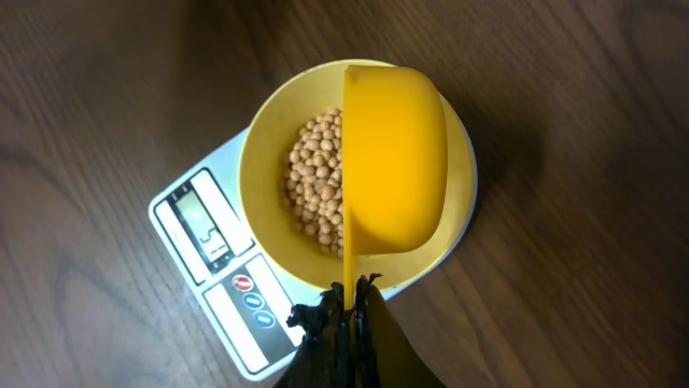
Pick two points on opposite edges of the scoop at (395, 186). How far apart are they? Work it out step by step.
Physical size ≈ 2.9 cm
Endpoints: (343, 186), (445, 186)
Size in the image = 445 − 343 = 102 px
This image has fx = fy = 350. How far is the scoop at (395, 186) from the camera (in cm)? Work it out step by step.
Distance from the camera = focal length × physical size ÷ size in the image = 350 × 2.9 ÷ 102 = 10.0 cm
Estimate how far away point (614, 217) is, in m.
0.239
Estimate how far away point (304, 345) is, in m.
0.070
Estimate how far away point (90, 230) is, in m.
0.275
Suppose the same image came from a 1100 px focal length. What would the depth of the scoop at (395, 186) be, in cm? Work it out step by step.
Distance from the camera = focal length × physical size ÷ size in the image = 1100 × 2.9 ÷ 102 = 31.3 cm
